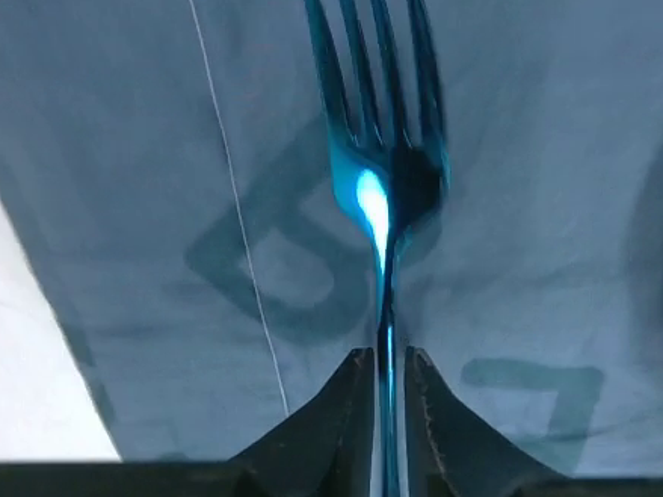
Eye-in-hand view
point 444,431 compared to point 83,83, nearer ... point 444,431
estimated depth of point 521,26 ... 0.113 meters
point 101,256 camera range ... 0.144 meters
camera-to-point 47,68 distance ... 0.124 meters
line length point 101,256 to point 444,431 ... 0.094 meters
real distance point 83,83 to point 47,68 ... 0.007 meters
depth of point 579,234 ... 0.134 meters
